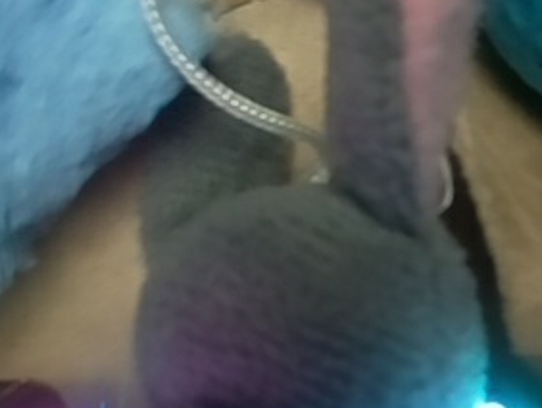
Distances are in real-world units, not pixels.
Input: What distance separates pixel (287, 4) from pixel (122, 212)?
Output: 3.2cm
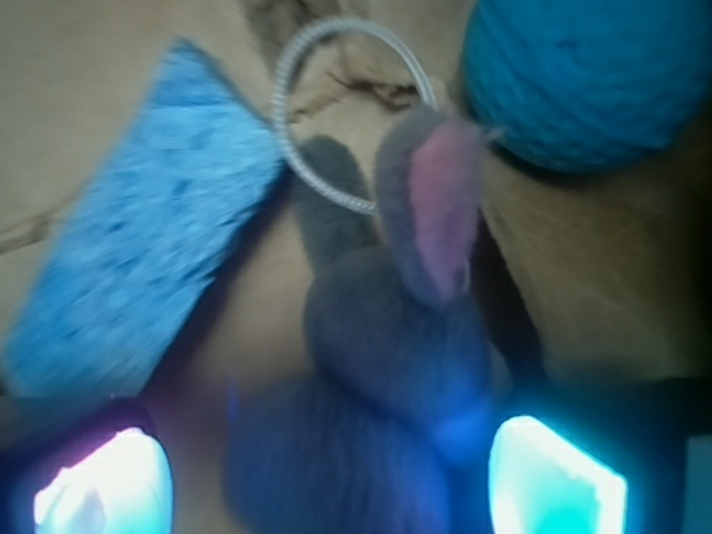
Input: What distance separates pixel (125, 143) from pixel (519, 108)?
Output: 6.8cm
